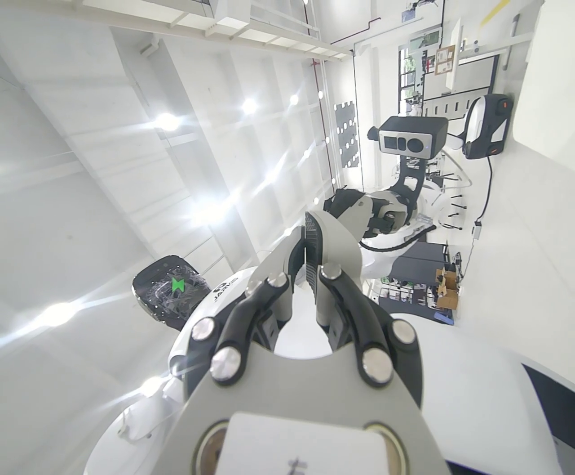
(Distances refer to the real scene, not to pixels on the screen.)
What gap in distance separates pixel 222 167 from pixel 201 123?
1.019 metres

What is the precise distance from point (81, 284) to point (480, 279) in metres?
6.589

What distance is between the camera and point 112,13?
10.713 feet

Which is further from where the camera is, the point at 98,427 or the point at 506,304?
the point at 98,427

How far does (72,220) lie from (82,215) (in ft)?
0.512

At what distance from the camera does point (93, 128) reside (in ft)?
11.388

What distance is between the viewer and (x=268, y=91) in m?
5.639

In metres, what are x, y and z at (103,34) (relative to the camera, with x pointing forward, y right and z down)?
(3.394, -3.442, -3.206)

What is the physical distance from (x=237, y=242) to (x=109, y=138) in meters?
3.406

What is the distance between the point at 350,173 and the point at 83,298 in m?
8.133

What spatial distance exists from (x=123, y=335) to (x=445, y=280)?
6356 millimetres

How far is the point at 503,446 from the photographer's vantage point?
209mm

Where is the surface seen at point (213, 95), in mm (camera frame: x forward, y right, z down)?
(4623, -2119, -2923)

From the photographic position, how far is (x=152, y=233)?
4.253m

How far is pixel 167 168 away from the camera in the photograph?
14.136 feet

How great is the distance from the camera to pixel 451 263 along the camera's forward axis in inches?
157.53

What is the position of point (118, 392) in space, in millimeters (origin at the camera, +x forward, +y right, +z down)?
(3846, -3581, 3286)

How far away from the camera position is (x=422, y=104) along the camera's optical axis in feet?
9.587

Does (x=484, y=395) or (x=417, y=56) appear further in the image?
(x=417, y=56)

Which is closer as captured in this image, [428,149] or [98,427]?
[428,149]

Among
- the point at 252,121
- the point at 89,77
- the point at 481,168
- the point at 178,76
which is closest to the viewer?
the point at 481,168

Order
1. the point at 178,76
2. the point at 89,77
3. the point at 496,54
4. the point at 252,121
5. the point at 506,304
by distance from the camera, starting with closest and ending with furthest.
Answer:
the point at 506,304 < the point at 496,54 < the point at 89,77 < the point at 178,76 < the point at 252,121

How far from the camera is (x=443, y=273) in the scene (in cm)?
405.8
